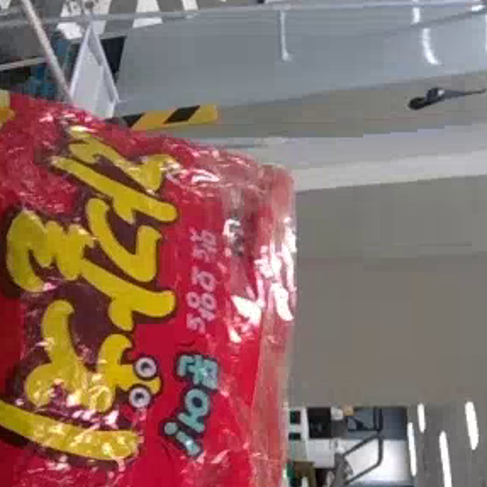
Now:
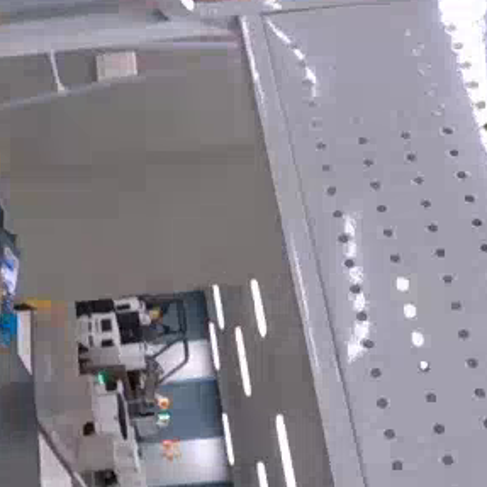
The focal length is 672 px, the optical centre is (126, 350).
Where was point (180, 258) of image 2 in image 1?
[399, 369]
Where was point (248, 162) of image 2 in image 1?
out of view
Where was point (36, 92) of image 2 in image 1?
hidden
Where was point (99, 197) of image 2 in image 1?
[311, 298]
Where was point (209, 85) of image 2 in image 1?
[453, 180]
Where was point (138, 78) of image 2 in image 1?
hidden
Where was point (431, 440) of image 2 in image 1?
out of view
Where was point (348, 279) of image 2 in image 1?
out of view
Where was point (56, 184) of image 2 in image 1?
hidden
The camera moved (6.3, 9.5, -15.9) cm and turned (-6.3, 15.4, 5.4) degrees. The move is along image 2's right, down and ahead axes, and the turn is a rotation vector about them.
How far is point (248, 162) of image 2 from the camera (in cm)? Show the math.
Match in image 1: out of view, so can't triangulate
Estimated depth ≈ 196.7 cm
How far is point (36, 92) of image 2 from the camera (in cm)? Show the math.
Match in image 1: hidden, so can't triangulate
Estimated depth ≈ 185.7 cm
